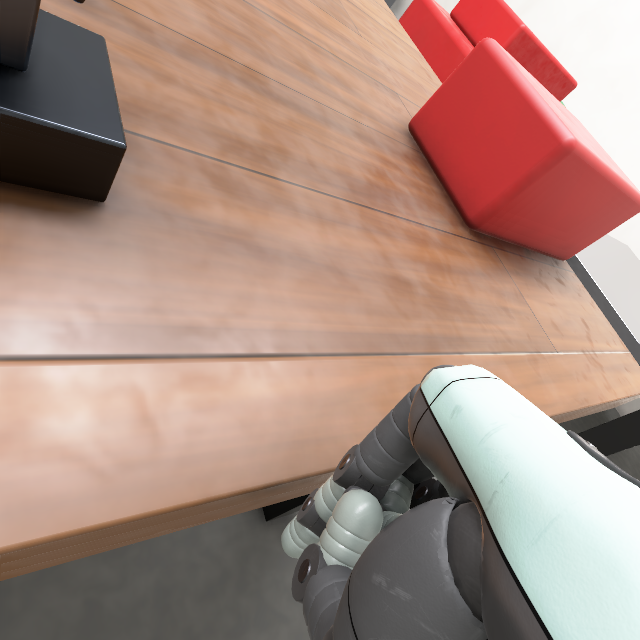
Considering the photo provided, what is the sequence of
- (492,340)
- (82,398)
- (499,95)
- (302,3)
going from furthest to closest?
1. (302,3)
2. (499,95)
3. (492,340)
4. (82,398)

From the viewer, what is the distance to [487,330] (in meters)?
0.383

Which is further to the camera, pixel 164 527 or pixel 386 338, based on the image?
pixel 386 338

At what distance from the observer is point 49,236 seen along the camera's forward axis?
0.181 m

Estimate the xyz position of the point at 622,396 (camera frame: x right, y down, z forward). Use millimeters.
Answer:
(344, 87, 504)

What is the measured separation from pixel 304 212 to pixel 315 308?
85 mm

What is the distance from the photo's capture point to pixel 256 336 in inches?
8.61

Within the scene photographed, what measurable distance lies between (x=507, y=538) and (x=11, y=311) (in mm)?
166

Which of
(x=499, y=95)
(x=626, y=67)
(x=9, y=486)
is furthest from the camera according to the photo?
(x=626, y=67)

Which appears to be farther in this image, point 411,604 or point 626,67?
point 626,67

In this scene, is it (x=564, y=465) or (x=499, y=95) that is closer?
(x=564, y=465)

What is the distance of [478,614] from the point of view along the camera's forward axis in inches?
3.29

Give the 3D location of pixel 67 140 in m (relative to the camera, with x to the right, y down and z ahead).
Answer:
(-0.099, -0.070, 0.174)

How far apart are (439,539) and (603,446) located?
178.9cm

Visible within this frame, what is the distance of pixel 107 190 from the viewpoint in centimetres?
20.0

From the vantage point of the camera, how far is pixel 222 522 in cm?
97.0

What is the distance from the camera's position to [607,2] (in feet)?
9.795

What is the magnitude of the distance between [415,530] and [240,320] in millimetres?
146

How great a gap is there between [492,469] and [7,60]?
0.695 feet

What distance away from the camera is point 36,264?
0.171 m

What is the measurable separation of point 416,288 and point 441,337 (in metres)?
0.044

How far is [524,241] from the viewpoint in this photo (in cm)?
55.6

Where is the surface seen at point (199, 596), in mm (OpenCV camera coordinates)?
(-235, 540, 866)
